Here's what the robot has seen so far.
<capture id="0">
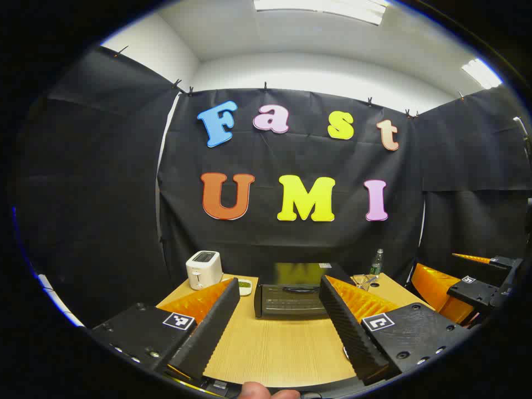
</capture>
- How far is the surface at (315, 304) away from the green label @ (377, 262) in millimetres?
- 419 millimetres
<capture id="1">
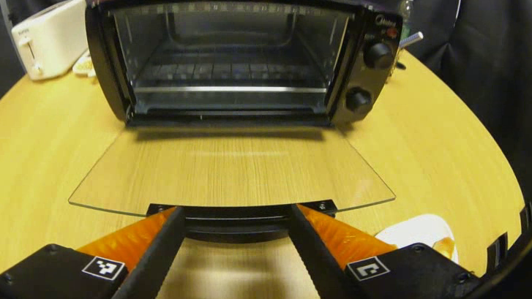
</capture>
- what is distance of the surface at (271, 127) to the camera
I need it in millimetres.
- 270 millimetres
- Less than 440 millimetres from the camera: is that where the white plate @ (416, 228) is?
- yes
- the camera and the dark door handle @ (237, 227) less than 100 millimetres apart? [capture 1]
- no
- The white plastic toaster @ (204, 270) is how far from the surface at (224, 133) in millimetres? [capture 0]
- 812 millimetres
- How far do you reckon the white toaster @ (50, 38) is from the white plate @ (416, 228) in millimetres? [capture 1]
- 649 millimetres
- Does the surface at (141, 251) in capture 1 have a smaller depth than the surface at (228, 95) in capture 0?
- yes
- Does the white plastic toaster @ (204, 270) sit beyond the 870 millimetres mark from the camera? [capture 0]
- no
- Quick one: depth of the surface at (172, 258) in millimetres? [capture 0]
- 894 millimetres
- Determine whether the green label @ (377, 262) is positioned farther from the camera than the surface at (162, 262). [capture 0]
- no
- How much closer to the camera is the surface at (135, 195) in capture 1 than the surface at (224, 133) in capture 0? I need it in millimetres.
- 735 millimetres
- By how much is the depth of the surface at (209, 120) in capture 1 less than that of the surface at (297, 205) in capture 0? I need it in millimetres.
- 652 millimetres
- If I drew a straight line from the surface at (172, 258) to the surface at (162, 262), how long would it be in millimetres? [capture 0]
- 74 millimetres
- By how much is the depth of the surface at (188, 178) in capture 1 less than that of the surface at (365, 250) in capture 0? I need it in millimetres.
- 632 millimetres
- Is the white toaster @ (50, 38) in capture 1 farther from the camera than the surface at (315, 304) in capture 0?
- no
